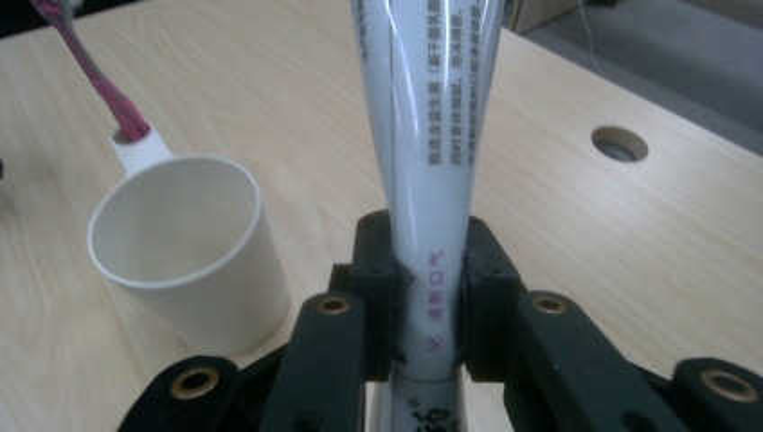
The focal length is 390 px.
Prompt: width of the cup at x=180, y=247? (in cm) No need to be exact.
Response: Roughly 8 centimeters

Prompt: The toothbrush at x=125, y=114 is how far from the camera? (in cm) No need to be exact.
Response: Roughly 20 centimeters

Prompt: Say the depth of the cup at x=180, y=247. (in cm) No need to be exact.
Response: Roughly 23 centimeters

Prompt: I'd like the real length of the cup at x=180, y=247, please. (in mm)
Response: Roughly 114 millimeters

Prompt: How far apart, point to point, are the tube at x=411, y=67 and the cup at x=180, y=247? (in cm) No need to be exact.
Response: Roughly 21 centimeters

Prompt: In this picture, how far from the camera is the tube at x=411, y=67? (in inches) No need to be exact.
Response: Roughly 3 inches

